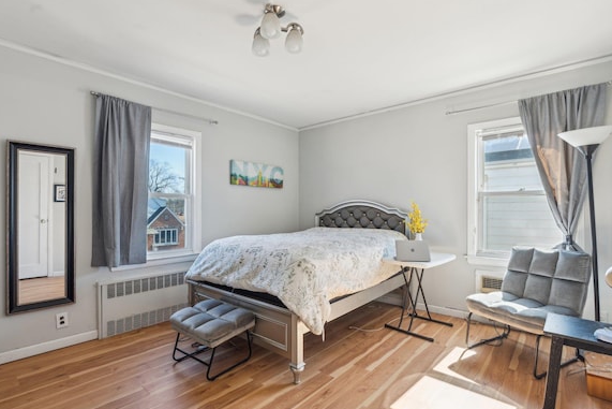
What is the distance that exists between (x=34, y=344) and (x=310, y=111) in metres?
3.83

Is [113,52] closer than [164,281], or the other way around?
[113,52]

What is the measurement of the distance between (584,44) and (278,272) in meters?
3.12

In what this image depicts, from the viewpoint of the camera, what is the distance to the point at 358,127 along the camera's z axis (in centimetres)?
447

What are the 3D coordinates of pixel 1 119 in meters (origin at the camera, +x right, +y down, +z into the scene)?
(-2.48, -0.69, 2.52)

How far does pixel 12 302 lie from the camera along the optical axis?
8.28 ft

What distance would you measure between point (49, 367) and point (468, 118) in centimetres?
463

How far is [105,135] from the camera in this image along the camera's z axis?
9.85 feet

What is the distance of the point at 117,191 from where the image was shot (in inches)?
119

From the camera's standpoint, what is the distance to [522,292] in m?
2.81

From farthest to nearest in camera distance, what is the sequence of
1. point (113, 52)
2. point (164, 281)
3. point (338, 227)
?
point (338, 227), point (164, 281), point (113, 52)

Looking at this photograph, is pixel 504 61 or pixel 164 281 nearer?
pixel 504 61

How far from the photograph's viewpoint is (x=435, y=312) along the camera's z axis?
12.2 feet

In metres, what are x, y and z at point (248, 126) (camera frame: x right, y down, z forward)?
(-0.82, -1.11, 4.42)

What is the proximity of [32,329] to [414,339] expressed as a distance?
3.41 metres

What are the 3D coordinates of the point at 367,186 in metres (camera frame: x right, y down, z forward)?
(0.86, -0.26, 4.35)

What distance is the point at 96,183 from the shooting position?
300cm

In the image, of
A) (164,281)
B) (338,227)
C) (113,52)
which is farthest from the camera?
(338,227)

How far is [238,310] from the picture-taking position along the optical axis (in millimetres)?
2490

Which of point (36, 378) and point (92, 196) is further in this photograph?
point (92, 196)

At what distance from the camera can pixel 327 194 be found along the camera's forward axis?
482 cm

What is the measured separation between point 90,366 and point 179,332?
79cm

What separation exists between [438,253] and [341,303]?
1.62 m
